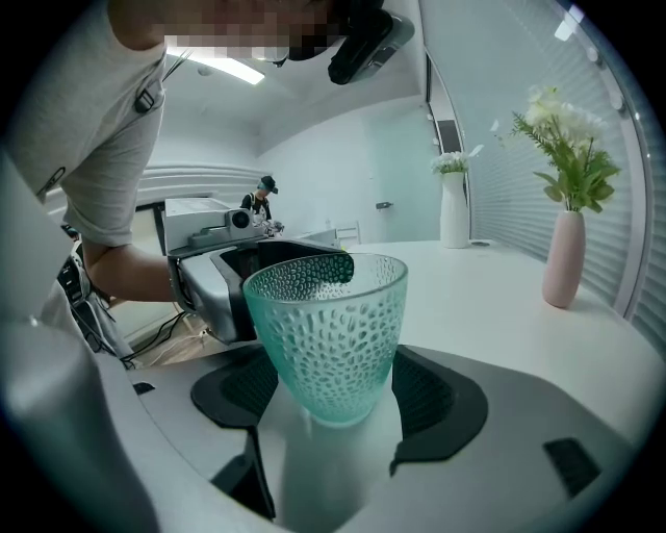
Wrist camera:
Input: Give the depth of point (x=465, y=216) relative to the camera.
Output: 0.39 meters
Input: Are the camera and point (x=433, y=338) separated by more than 0.09 meters? Answer yes or no.
Output: yes
Input: Tell me how far into the scene point (x=389, y=182) sits, measured from the camera.
Output: 1.88 meters
Input: Estimate how far the tall white vase located at (x=455, y=218) lies from point (x=389, y=182) in the physical scene.
Output: 1.81 meters
